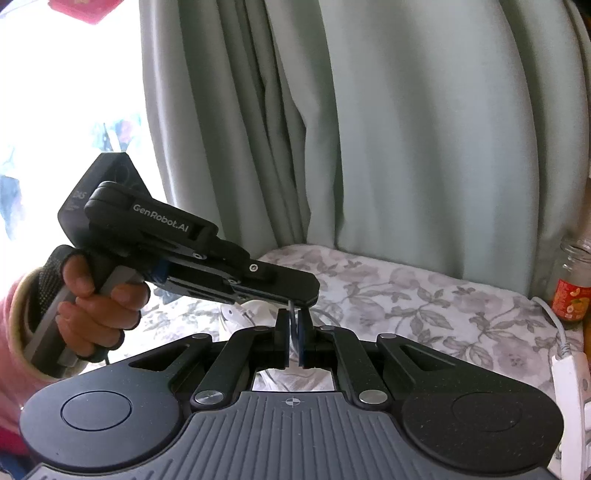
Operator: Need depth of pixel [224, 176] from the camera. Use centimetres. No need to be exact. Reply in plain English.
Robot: The range from the camera to pixel [224, 176] is 55 centimetres.
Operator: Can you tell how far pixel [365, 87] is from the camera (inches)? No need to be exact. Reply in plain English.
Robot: Pixel [365, 87] has a depth from the camera of 14 inches.
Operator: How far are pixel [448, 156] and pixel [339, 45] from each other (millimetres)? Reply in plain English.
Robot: The distance separating pixel [448, 156] and pixel [339, 45] is roughly 239 millimetres.
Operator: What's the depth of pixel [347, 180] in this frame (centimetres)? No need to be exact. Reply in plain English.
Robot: Pixel [347, 180] sits 48 centimetres from the camera.
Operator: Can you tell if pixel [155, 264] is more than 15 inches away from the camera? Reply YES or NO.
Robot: NO
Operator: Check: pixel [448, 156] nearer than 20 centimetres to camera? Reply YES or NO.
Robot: NO
